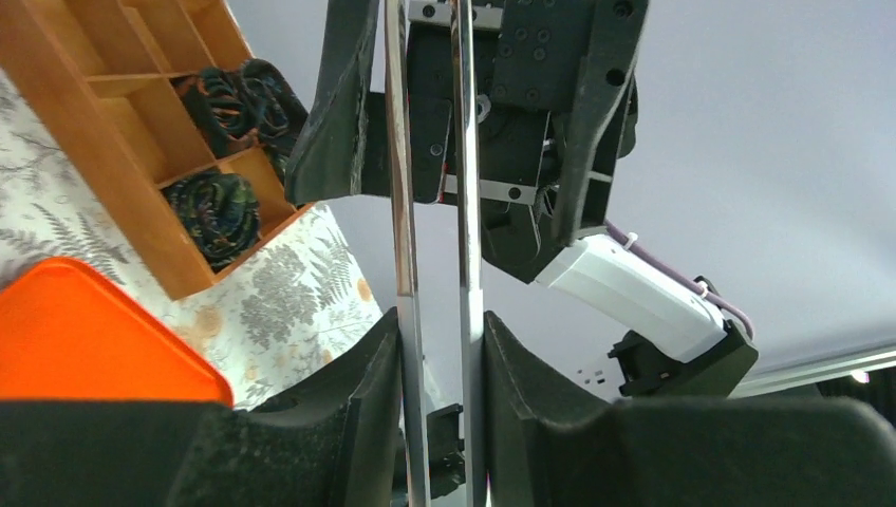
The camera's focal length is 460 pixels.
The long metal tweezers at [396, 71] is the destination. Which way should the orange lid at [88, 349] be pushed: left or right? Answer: right
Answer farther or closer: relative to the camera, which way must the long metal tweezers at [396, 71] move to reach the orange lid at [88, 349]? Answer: farther
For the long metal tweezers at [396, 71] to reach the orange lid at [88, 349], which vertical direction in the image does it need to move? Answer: down
